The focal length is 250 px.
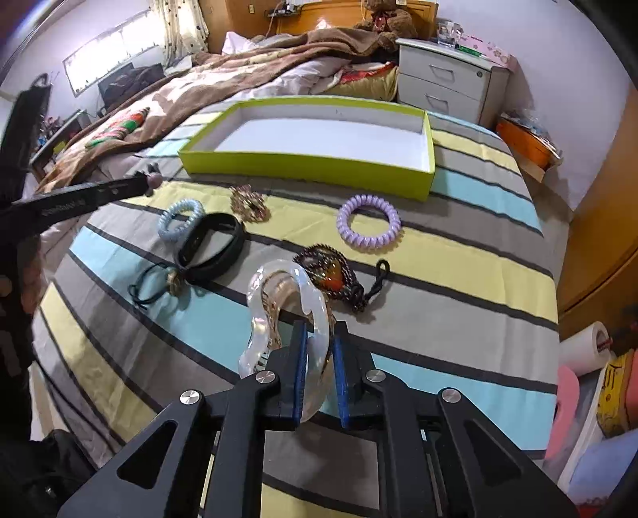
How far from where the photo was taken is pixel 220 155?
221mm

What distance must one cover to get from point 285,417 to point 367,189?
19.5 centimetres

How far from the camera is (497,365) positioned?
12.2 cm

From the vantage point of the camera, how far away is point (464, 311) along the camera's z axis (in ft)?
0.478

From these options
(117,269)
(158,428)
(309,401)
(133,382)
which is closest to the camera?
(158,428)

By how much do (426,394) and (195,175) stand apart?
303mm

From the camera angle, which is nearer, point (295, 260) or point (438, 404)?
point (438, 404)

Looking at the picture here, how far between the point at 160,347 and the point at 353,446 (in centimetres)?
14.8

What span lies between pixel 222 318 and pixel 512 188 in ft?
1.058

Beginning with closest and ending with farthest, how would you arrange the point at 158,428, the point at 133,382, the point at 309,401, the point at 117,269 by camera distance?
the point at 158,428 < the point at 309,401 < the point at 133,382 < the point at 117,269

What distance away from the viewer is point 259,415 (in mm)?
62

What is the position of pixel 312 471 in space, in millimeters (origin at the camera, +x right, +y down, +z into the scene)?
(-2, 116, 104)

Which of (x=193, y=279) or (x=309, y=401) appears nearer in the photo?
(x=309, y=401)

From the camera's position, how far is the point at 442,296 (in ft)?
0.504

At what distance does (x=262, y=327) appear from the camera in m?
0.123

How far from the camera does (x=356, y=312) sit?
154mm

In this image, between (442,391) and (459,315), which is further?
(459,315)

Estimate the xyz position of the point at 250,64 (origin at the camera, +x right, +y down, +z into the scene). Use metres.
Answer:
(-0.338, -1.034, 0.896)

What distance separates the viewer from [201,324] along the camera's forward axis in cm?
15.7

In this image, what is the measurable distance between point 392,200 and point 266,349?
0.162 meters

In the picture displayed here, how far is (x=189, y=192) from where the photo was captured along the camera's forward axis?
239 mm

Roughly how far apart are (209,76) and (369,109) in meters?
1.114

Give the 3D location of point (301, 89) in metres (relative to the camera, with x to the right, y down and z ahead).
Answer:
(-0.050, -0.556, 0.620)
